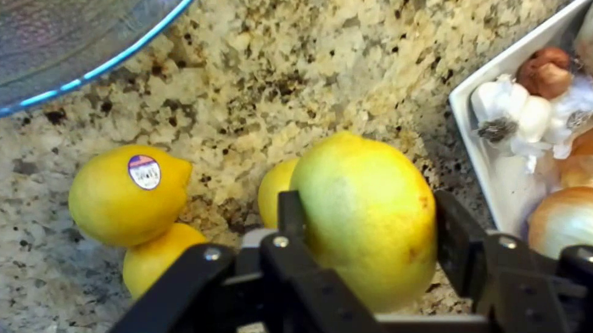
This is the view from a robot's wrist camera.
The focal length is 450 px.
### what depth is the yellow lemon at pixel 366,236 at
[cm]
around 15.0cm

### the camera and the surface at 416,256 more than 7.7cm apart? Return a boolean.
true

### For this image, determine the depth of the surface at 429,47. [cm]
around 33.9cm

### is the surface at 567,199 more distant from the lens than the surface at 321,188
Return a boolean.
true

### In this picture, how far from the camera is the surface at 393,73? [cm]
around 33.6cm

